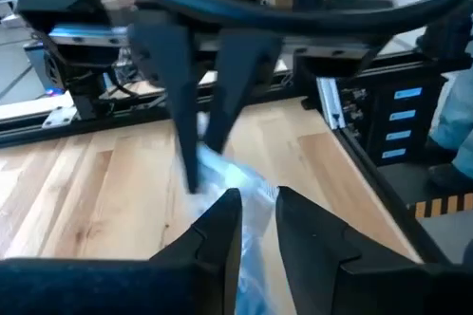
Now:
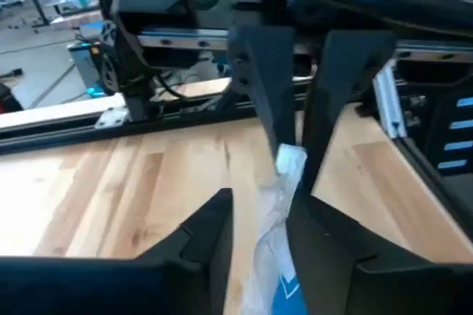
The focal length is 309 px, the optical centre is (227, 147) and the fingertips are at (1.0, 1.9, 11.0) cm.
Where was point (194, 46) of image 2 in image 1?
[107, 43]
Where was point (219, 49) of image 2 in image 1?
[129, 47]
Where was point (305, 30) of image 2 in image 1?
[205, 28]
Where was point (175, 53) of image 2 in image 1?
[95, 50]
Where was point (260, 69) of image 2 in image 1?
[160, 66]
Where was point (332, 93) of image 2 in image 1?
[229, 89]
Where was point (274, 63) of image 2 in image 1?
[172, 60]
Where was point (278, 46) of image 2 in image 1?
[173, 45]
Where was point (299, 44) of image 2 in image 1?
[210, 40]
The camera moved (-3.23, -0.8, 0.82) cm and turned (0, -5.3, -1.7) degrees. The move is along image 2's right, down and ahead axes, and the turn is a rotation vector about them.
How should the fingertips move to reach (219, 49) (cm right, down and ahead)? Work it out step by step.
In image 1: (129, 47)
Lens distortion: small
Without the rotation = (129, 47) rotated by (0, 5.3, 1.7) degrees = (163, 47)
Disparity in x = 163 - 219 = -56 px
Pixels from centre = 163 - 227 = -64 px
Depth = (focal length · move right - pixels from centre · move ahead) / disparity = (309 · (-3.23) - (-64) · 0.82) / (-56) = (-998.07 - (-52.48)) / (-56) = -945.59 / (-56) = 16.9 cm
Right of the camera = (x - centre x) · depth / focal length = (219 - 227) · 16.9 / 309 = -0.4 cm
Down from the camera = (y - centre y) · depth / focal length = (49 - 147) · 16.9 / 309 = -5.4 cm
Offset = (right, down, depth) - fingertips = (-0.4, -5.4, 16.9) - (1.0, 1.9, 11.0) = (-1.4, -7.3, 5.9) cm
Would closing now pinch that exact spot? no
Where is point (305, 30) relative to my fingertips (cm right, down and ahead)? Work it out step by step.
In image 1: (205, 28)
Lens distortion: small
Without the rotation = (205, 28) rotated by (0, 5.3, 1.7) degrees = (237, 28)
Disparity in x = 237 - 305 = -68 px
Pixels from centre = 237 - 227 = 10 px
Depth = (focal length · move right - pixels from centre · move ahead) / disparity = (309 · (-3.23) - 10 · 0.82) / (-68) = (-998.07 - 8.2) / (-68) = -1006.27 / (-68) = 14.8 cm
Right of the camera = (x - centre x) · depth / focal length = (305 - 227) · 14.8 / 309 = 3.7 cm
Down from the camera = (y - centre y) · depth / focal length = (30 - 147) · 14.8 / 309 = -5.6 cm
Offset = (right, down, depth) - fingertips = (3.7, -5.6, 14.8) - (1.0, 1.9, 11.0) = (2.7, -7.5, 3.8) cm
Would closing now pinch that exact spot? no
